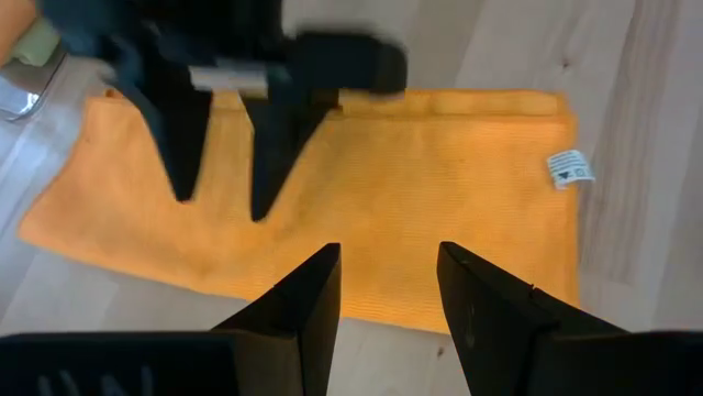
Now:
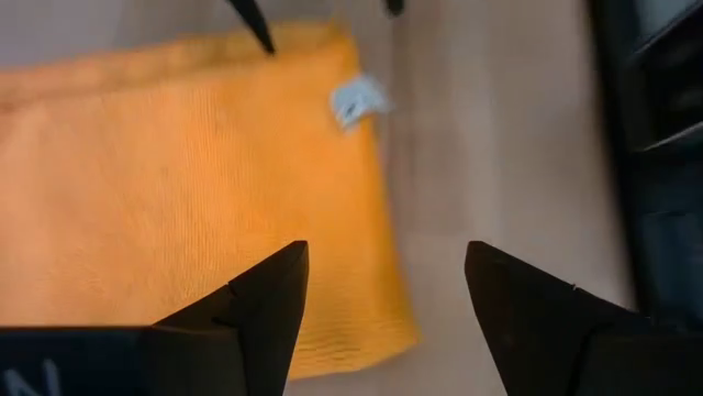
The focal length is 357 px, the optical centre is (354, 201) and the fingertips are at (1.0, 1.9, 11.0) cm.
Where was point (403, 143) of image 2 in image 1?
[594, 207]
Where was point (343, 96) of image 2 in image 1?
[559, 162]
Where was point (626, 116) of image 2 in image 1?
out of view
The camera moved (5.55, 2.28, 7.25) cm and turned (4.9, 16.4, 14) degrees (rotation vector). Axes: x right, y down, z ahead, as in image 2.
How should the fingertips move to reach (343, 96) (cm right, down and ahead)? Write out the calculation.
In image 1: (559, 162)
Lens distortion: small
Corrected for the turn = (559, 162) rotated by (-4.9, -16.4, -14) degrees = (429, 164)
Shift in x = 429 - 343 = 86 px
Pixels from centre = 429 - 354 = 75 px
Depth = (focal length * move right - pixels from centre * move ahead) / shift = (357 * 5.55 - 75 * 7.25) / 86 = (1981.35 - 543.75) / 86 = 1437.6 / 86 = 16.7 cm
Right of the camera = (x - centre x) * depth / focal length = (343 - 354) * 16.7 / 357 = -0.5 cm
Down from the camera = (y - centre y) * depth / focal length = (96 - 201) * 16.7 / 357 = -4.9 cm
From the fingertips = (right, down, depth) - fingertips = (-0.5, -4.9, 16.7) - (1.0, 1.9, 11.0) = (-1.5, -6.8, 5.7) cm
Is that point where the fingertips would close? no
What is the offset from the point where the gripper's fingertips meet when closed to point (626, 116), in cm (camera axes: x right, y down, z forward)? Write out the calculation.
In image 1: out of view, so can't triangulate
Depth by eye ~ 14.8 cm
Right of the camera ~ 11.5 cm
Down from the camera ~ -3.6 cm
From the fingertips = (right, down, depth) - fingertips = (11.5, -3.6, 14.8) - (1.0, 1.9, 11.0) = (10.5, -5.5, 3.8) cm
Is that point where the fingertips would close? no
